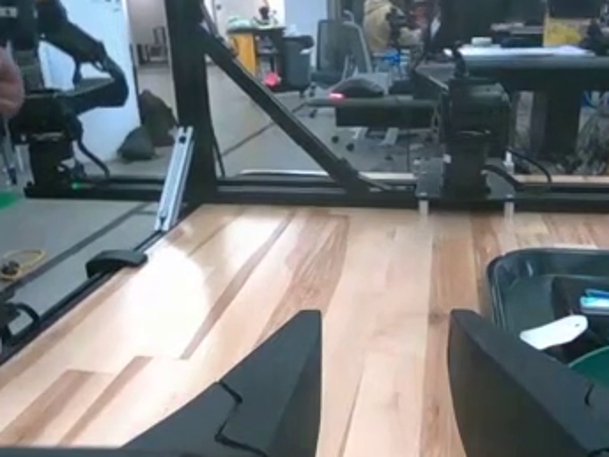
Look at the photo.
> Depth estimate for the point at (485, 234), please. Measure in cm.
66.1 centimeters
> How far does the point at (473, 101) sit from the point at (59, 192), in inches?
23.9 inches
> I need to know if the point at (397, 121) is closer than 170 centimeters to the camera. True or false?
True
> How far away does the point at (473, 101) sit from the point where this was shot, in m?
0.681 meters
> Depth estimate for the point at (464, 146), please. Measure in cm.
71.5 centimeters
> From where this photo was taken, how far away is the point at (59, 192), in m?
0.875 meters
